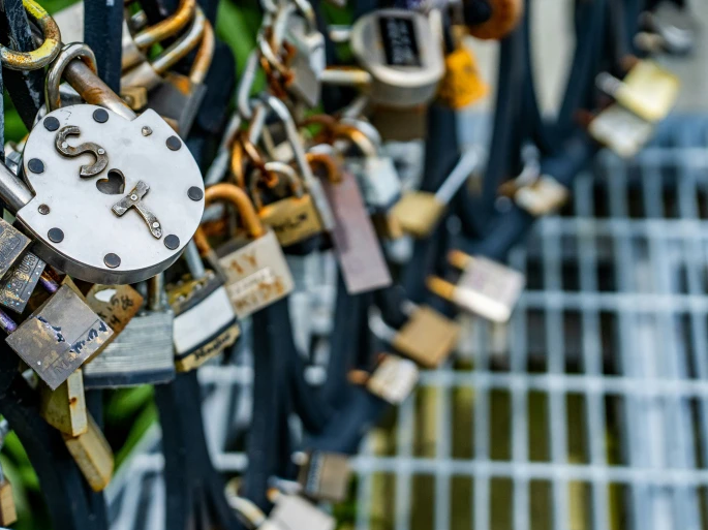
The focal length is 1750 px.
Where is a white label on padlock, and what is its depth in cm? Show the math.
Position in the image: (202, 321)
Edge pixels: (175, 347), (227, 298)
Size in the image = √((227 − 175)² + (347 − 298)²) = 71 px
Physical size ≈ 3.5 cm
Distance = focal length × physical size / size in the image = 1750 × 3.5 / 71 = 86.3 cm
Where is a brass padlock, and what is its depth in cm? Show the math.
Position in the image: (250, 256)
Edge pixels: (227, 184), (266, 306)
Size in the image = √((266 − 227)² + (306 − 184)²) = 128 px
Physical size ≈ 6.5 cm
Distance = focal length × physical size / size in the image = 1750 × 6.5 / 128 = 88.9 cm
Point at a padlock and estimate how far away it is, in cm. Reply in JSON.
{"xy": [74, 200], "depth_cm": 70.6}
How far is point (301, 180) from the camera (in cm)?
92.2
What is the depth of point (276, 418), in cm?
100.9
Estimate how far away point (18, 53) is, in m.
0.717
